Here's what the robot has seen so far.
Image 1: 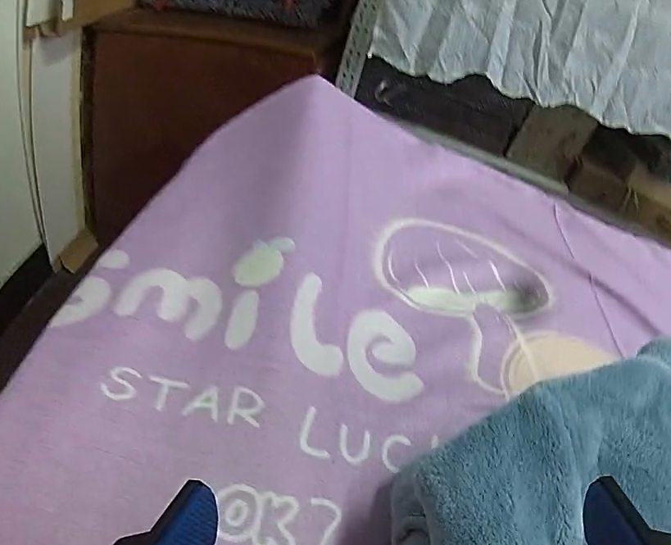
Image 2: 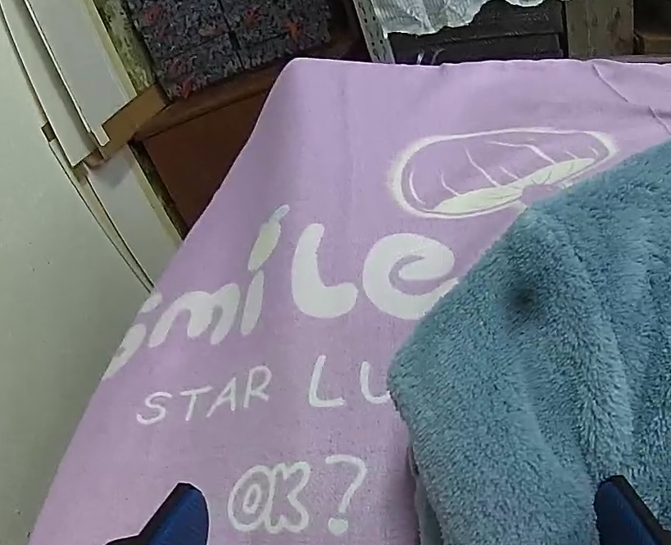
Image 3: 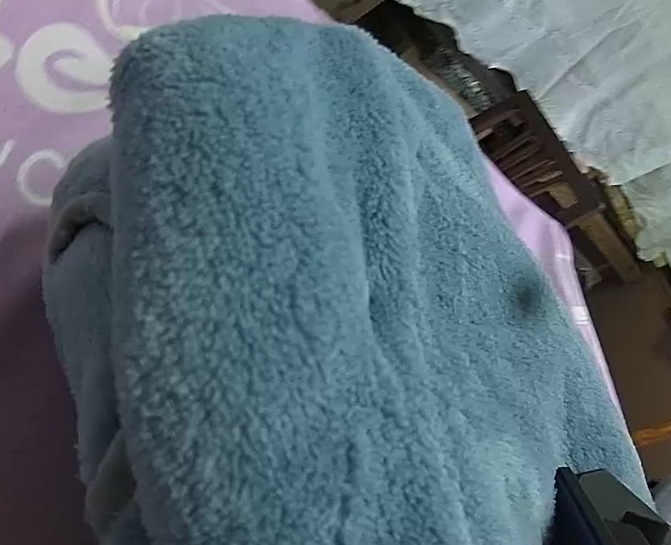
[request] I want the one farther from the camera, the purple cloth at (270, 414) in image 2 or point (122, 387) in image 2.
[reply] point (122, 387) in image 2
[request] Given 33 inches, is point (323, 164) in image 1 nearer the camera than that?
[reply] yes
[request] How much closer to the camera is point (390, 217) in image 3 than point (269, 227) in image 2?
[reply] 9.0 inches
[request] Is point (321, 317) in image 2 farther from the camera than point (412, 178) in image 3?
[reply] yes
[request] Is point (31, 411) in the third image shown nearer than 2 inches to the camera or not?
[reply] no
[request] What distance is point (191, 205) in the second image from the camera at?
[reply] 52.3 inches
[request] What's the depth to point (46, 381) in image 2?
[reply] 36.6 inches
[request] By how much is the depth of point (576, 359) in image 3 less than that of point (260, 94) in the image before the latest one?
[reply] 38.4 inches
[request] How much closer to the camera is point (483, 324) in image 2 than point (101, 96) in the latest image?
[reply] 2.8 inches
